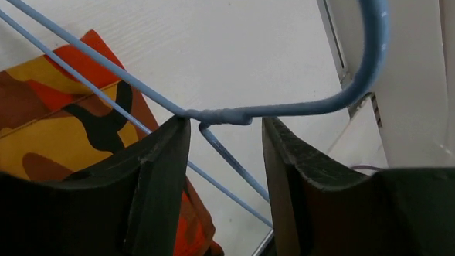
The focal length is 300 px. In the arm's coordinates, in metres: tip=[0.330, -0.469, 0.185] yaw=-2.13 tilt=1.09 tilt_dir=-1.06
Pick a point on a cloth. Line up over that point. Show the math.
Cloth: at (52, 128)
Where the gripper would land: (122, 106)
Gap right in the picture ≈ -0.049 m
Gap up in the picture ≈ -0.014 m
Picture right, in the arm's axes = (cos(yaw), sin(yaw)) = (cos(-2.13), sin(-2.13)) = (-0.531, -0.848)
Picture up, in the arm's axes = (-sin(yaw), cos(yaw)) = (0.848, -0.531)
Move = gap right × picture right + gap up × picture up = -0.049 × (-0.531, -0.848) + (-0.014) × (0.848, -0.531) = (0.014, 0.049) m
New position = tip + move = (0.330, -0.469) + (0.014, 0.049) = (0.344, -0.420) m
Distance to move = √(0.014² + 0.049²) = 0.051 m
Lined up before moving (within 0.02 m)? 0.051 ≥ 0.02, so no
